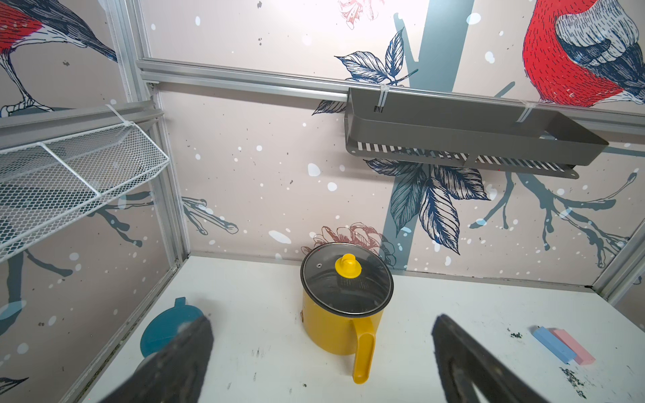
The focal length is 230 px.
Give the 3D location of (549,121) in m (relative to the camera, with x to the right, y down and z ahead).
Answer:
(0.443, -0.136, 0.438)

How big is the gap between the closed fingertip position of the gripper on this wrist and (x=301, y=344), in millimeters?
394

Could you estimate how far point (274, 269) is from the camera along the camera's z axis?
582 mm

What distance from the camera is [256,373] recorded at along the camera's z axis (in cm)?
37.8

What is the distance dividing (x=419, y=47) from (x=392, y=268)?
0.514m

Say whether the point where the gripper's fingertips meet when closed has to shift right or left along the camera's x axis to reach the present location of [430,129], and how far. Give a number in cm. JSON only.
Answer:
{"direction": "right", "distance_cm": 16.2}

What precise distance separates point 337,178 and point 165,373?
0.503 meters

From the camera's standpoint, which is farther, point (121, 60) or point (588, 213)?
point (588, 213)

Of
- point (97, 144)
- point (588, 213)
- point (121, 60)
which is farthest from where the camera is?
point (588, 213)

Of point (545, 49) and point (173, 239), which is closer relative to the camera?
point (545, 49)

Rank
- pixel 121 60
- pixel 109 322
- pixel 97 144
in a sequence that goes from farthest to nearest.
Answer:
1. pixel 109 322
2. pixel 121 60
3. pixel 97 144

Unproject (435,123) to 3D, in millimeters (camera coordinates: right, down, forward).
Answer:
(225, -135, 446)

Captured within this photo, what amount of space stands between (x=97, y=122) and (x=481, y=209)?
790mm

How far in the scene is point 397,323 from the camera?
484 mm

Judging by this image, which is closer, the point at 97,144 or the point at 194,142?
the point at 97,144

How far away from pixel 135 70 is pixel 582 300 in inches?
45.04

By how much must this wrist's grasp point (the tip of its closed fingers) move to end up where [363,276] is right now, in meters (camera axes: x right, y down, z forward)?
(0.078, 0.084, 0.316)

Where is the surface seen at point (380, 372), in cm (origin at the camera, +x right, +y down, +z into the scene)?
(10.5, 29.0, 39.9)

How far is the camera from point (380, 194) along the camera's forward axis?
57.1cm

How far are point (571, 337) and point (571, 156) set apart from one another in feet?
1.260

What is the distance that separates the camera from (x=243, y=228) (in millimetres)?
610

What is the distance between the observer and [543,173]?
0.374m

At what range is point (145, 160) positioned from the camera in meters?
0.389

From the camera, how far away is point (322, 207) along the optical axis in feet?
1.922

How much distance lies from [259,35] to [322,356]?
1.880 feet

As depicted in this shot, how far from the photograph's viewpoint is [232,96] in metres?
0.476

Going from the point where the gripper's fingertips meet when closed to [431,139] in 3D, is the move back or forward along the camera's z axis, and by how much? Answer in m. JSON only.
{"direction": "forward", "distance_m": 0.250}
